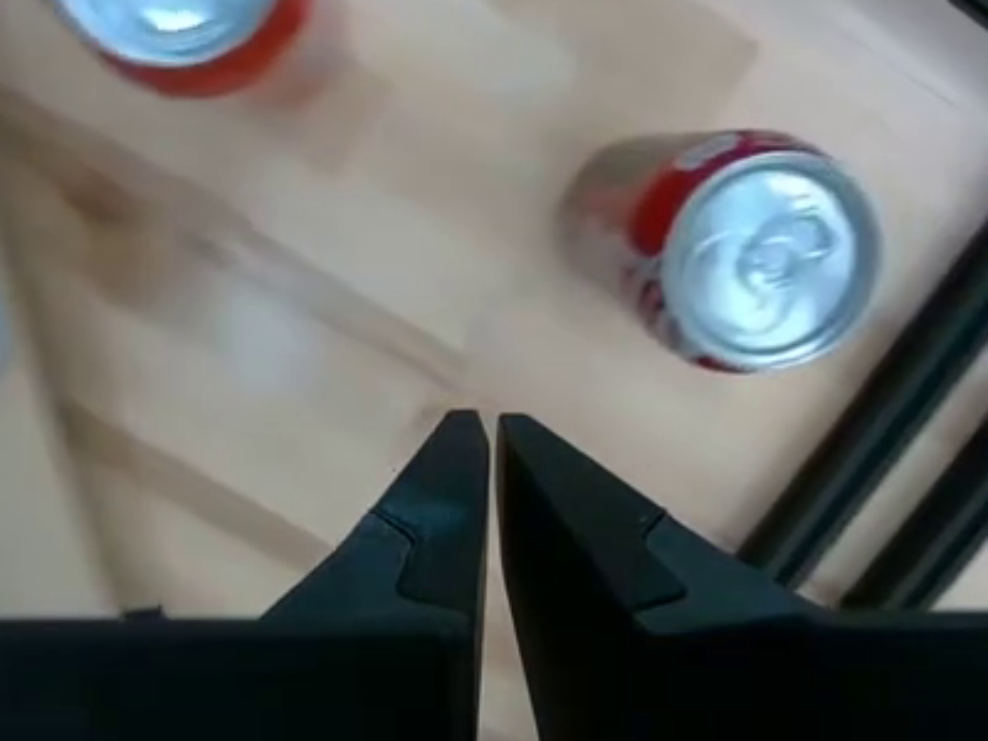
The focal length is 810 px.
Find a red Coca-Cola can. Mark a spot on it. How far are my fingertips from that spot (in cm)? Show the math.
Where the fingertips would meet: pixel (508, 456), depth ≈ 10.9 cm
Red Coca-Cola can: pixel (722, 228), depth ≈ 19.6 cm
Ahead = object depth − fingertip depth = 19.6 − 10.9 = 8.7 cm
Right of the fingertips ≈ 6.1 cm
Down from the fingertips ≈ -4.1 cm
Straight-line distance = √(ahead² + right² + down²) = √(8.7² + 6.1² + (-4.1)²) = 11.4 cm
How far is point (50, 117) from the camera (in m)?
0.307
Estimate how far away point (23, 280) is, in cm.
32.0
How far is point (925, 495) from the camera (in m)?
0.341
